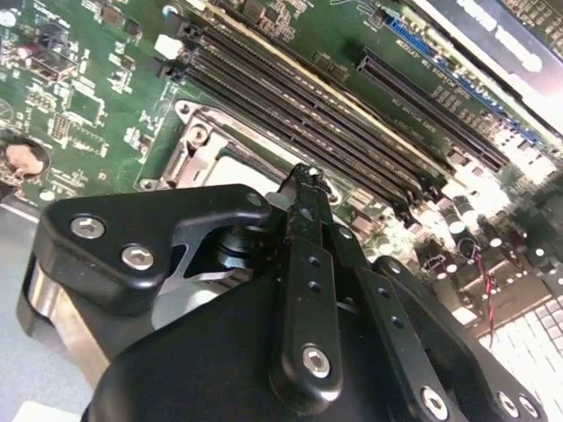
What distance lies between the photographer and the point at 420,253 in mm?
218

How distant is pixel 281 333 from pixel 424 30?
78 mm

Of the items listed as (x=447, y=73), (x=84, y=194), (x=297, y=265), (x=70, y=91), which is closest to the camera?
(x=297, y=265)

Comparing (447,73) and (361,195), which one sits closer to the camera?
(447,73)

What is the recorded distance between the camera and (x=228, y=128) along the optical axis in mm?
179

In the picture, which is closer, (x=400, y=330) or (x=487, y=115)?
(x=400, y=330)

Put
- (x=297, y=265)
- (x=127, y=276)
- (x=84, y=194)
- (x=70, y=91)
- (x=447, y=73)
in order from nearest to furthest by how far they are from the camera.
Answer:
1. (x=127, y=276)
2. (x=297, y=265)
3. (x=447, y=73)
4. (x=70, y=91)
5. (x=84, y=194)

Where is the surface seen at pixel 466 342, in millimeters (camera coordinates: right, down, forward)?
(49, 35, 91)

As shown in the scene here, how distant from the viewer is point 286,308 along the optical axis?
0.236 feet

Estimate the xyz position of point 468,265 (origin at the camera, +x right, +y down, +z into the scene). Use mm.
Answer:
(119, 35, 218)

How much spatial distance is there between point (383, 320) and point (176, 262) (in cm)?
5.4

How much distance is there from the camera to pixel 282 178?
0.19 meters

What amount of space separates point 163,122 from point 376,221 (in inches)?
5.21

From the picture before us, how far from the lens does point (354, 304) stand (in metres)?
0.09

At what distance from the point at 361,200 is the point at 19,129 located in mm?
196

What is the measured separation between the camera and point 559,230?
18.4cm

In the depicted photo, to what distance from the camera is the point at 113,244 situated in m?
0.07

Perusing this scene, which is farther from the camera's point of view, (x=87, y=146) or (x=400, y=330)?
(x=87, y=146)

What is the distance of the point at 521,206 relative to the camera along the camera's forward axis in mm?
193

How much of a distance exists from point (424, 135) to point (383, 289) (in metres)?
0.11

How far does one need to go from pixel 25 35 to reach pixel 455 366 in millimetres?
218

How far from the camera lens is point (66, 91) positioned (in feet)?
0.58

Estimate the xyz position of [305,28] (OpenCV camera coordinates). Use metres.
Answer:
(0.011, -0.079, 0.151)
